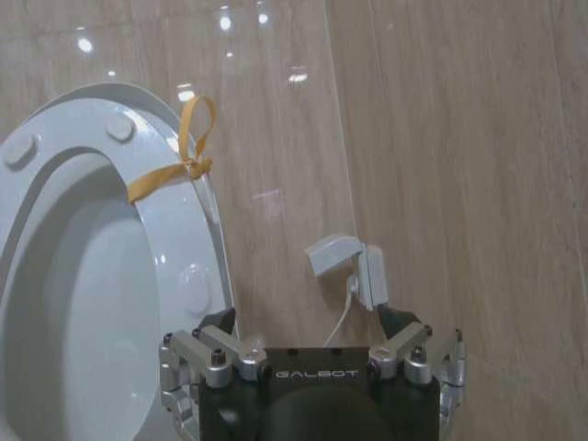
| depth reading for the spot at (82, 381) | 423 mm |
| measured distance the spot at (548, 313) to the spot at (82, 381) | 575 mm |
| Euclidean distance the spot at (72, 204) to the spot at (556, 222) | 585 mm |
| the spot at (548, 313) camera depth | 272 mm |
| further back: the spot at (89, 189) or the spot at (285, 141) | the spot at (285, 141) |
| foreground pick, the spot at (72, 204) vs the spot at (397, 271) | the spot at (72, 204) |
